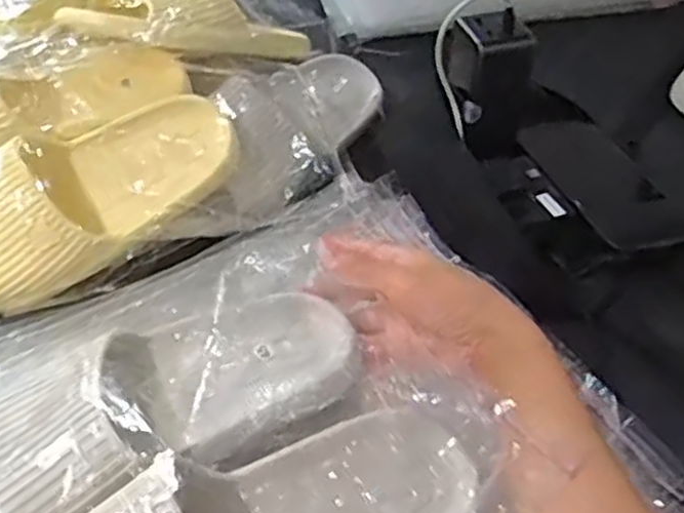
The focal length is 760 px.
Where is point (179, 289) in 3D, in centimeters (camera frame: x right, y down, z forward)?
(-11.1, 2.2, 51.3)

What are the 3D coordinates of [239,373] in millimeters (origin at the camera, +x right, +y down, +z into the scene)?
(-65, 71, 473)

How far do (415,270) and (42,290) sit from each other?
261 mm

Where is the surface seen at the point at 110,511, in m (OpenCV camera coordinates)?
(-0.110, 0.120, 0.361)

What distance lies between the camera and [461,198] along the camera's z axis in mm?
598

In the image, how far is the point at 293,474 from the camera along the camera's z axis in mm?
417

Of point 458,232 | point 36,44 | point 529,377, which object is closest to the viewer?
point 529,377

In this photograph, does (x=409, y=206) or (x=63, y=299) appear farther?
(x=409, y=206)

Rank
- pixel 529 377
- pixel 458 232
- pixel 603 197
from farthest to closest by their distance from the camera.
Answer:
pixel 603 197 > pixel 458 232 > pixel 529 377

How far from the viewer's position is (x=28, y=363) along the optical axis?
487 mm

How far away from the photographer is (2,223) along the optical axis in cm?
51.3

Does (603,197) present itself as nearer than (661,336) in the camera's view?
No

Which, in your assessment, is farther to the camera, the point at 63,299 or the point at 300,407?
the point at 63,299

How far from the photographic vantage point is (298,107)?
0.62 metres

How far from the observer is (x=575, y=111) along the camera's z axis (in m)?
0.72

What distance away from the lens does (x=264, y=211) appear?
1.970ft

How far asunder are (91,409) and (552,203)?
0.38 m

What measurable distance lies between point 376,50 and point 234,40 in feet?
0.77

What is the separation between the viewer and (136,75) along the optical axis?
0.61 metres

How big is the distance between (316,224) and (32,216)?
200 millimetres

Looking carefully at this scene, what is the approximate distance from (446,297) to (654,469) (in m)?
0.15

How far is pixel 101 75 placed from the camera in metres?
0.61

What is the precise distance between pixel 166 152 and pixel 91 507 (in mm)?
277
